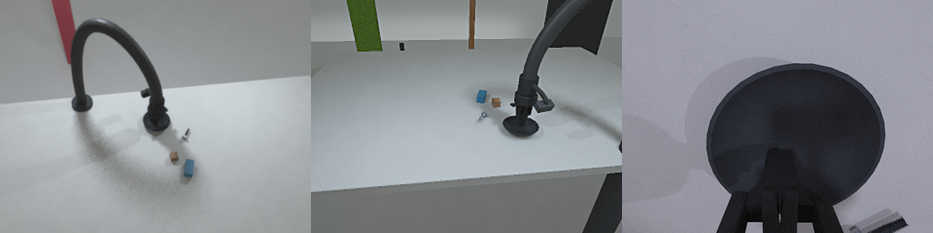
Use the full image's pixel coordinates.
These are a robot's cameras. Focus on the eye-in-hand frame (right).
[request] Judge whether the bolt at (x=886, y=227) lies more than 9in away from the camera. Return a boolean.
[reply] False
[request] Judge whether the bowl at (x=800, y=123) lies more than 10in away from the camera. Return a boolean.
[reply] False
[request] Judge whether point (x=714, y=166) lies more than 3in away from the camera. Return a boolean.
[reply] True
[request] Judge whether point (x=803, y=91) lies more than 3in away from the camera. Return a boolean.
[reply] True
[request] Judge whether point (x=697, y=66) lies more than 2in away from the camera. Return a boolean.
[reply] True
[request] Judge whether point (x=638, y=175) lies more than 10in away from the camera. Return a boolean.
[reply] False
